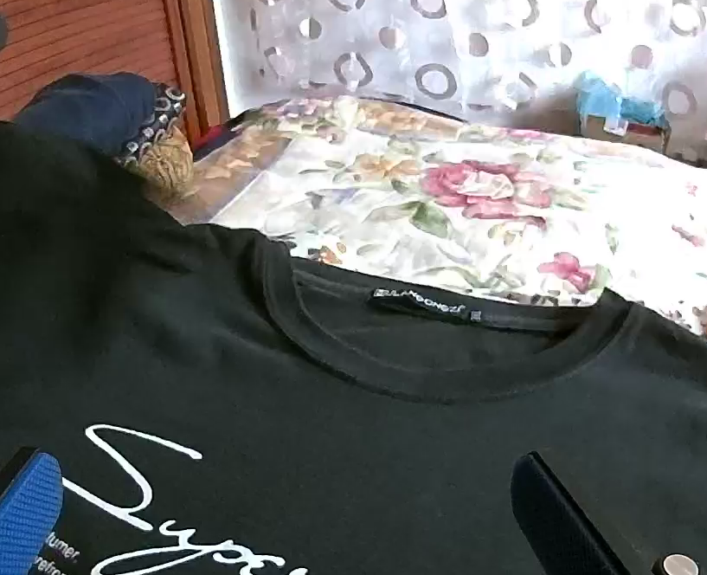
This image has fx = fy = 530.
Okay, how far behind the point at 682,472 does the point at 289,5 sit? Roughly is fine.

1.65 m.

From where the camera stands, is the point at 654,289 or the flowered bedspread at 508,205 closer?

The point at 654,289.

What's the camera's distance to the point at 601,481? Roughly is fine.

0.19 m.

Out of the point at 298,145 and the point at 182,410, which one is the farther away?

The point at 298,145.

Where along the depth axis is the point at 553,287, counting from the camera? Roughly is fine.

0.72 m.

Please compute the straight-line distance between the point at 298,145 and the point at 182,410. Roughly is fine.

0.92 m.

